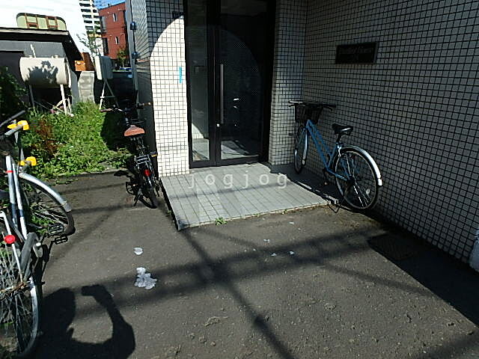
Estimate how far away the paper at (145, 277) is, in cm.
202.0
